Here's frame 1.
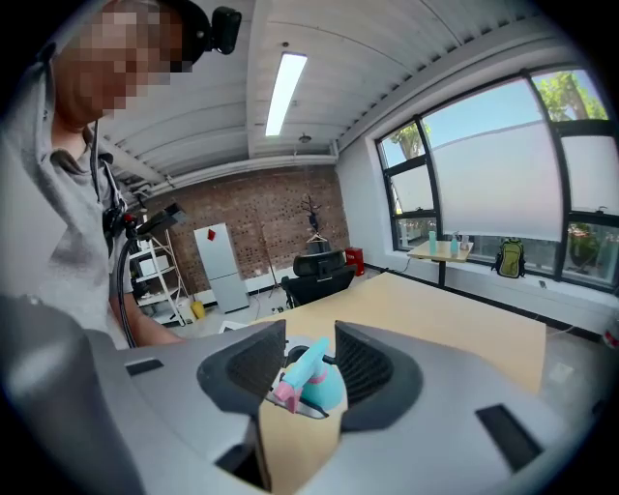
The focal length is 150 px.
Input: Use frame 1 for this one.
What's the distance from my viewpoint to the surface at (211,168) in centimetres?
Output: 209 cm.
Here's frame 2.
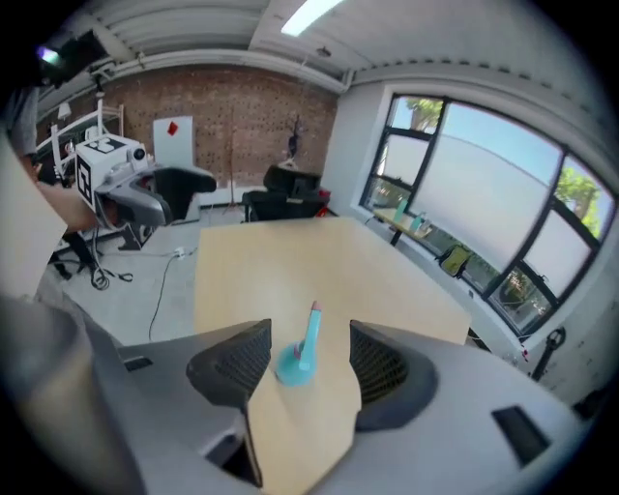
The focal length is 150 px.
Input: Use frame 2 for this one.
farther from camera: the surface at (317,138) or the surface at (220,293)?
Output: The surface at (317,138).
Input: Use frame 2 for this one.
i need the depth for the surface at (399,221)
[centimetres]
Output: 146 cm.
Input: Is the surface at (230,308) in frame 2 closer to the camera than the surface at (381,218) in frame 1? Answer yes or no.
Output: Yes.
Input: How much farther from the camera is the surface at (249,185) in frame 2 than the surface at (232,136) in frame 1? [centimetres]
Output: 87 cm.
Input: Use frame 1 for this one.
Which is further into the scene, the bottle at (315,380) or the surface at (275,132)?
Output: The surface at (275,132).
